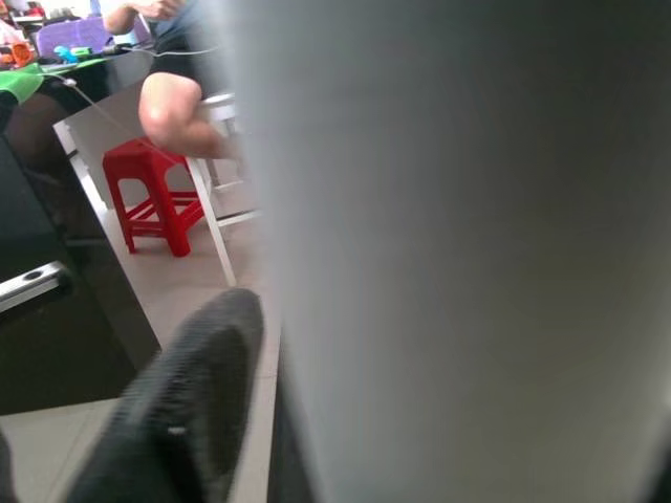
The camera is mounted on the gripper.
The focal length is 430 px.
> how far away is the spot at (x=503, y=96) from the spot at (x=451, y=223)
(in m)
0.015 metres
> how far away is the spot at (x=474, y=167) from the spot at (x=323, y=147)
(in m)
0.017 metres
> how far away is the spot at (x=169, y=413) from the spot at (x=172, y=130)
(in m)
0.935 metres
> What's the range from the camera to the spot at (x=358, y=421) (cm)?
6.3 centimetres
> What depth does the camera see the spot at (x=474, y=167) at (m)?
0.047 metres
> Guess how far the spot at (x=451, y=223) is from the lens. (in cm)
4.9 centimetres
